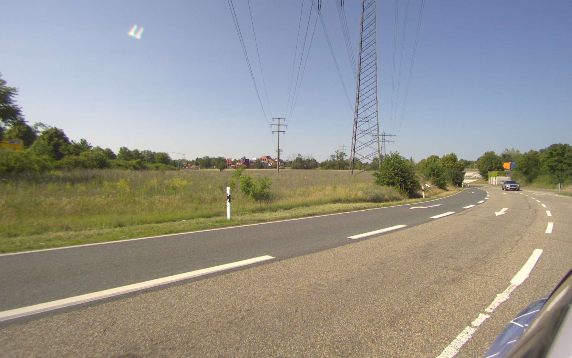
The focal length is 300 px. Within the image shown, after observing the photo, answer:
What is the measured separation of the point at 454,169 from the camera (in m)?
69.5

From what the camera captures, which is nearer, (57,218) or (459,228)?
(459,228)

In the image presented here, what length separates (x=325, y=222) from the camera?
400 inches

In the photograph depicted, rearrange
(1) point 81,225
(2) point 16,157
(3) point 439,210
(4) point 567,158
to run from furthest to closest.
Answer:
(4) point 567,158
(2) point 16,157
(3) point 439,210
(1) point 81,225

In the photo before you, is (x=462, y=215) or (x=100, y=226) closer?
(x=100, y=226)

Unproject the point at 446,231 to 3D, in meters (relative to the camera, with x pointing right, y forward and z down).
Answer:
(4.70, 8.45, 1.53)

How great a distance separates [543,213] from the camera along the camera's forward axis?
1343 centimetres

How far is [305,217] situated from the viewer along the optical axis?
11275 millimetres

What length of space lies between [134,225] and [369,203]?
13236 mm

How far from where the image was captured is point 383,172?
28.0 meters

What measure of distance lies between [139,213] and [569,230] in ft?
46.3

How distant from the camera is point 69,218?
9.42 metres

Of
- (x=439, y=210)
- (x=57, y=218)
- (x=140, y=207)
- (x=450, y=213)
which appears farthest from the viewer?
(x=439, y=210)

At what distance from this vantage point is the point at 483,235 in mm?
7876

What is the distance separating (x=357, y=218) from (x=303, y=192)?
8.60 metres

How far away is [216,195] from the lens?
50.2 ft

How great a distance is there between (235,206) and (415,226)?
6.70m

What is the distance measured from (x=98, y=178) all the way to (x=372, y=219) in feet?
71.8

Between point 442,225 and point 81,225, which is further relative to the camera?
point 442,225

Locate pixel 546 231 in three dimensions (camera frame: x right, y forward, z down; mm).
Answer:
(7650, 8555, 1565)

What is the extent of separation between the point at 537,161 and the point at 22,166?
3985 inches

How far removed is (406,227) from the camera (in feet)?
29.9

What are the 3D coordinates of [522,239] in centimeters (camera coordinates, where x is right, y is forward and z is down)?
(604, 742, 154)
